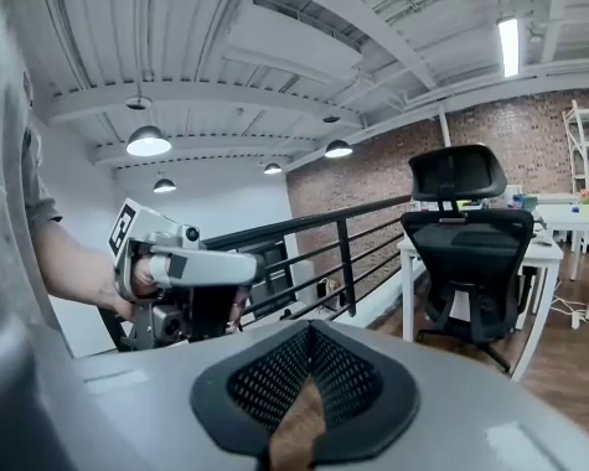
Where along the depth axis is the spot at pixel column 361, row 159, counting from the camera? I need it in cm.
About 419.4 centimetres from the camera.
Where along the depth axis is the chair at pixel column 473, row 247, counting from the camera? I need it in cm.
About 49.4 centimetres from the camera.
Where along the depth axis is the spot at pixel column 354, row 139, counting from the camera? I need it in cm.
About 412.4 centimetres from the camera.
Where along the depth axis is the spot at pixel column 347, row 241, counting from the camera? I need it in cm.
About 130.7 centimetres from the camera.
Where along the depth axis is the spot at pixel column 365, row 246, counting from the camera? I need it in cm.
About 470.9 centimetres from the camera.
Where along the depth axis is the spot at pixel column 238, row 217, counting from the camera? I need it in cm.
About 605.8 centimetres from the camera.
